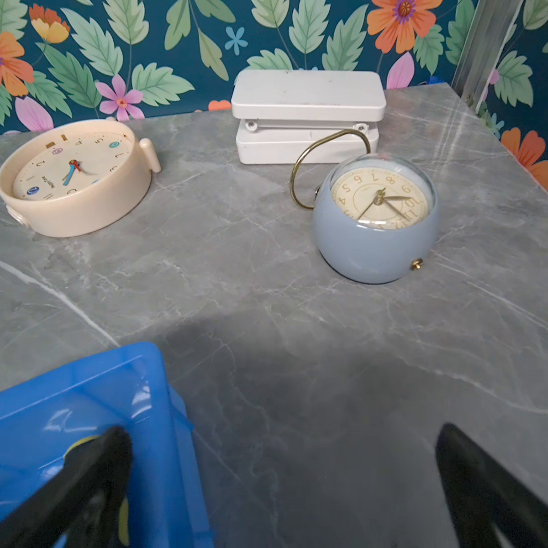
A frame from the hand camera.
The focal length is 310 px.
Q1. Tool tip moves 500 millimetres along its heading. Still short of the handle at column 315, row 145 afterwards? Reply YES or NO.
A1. NO

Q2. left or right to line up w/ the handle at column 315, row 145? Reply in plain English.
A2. Measured against the claw, the handle at column 315, row 145 lies right.

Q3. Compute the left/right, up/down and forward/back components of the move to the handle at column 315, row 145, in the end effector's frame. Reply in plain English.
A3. Shift 30 millimetres to the right, 57 millimetres up and 184 millimetres forward.

